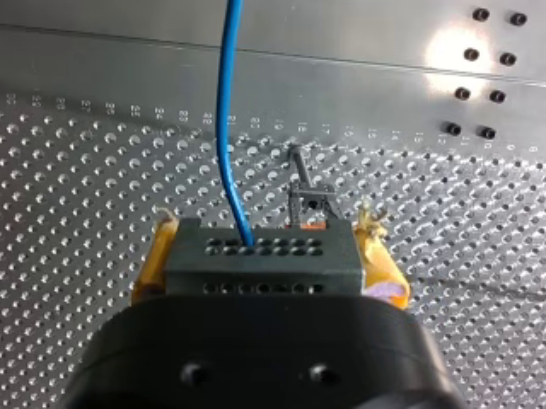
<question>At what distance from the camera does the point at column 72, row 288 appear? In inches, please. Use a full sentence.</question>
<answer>The point at column 72, row 288 is at a depth of 18.9 inches.</answer>
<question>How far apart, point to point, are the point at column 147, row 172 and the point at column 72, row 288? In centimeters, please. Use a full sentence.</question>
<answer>In the real scene, the point at column 147, row 172 and the point at column 72, row 288 are separated by 13.9 centimeters, point to point.</answer>
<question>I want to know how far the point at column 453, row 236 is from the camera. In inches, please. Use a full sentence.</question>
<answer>The distance from the camera to the point at column 453, row 236 is 18.7 inches.</answer>
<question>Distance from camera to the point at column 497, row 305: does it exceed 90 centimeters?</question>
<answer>no</answer>
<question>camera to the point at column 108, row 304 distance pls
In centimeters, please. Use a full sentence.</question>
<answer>The point at column 108, row 304 appears at a camera distance of 48.8 centimeters.</answer>
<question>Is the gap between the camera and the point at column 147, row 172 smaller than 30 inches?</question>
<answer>yes</answer>
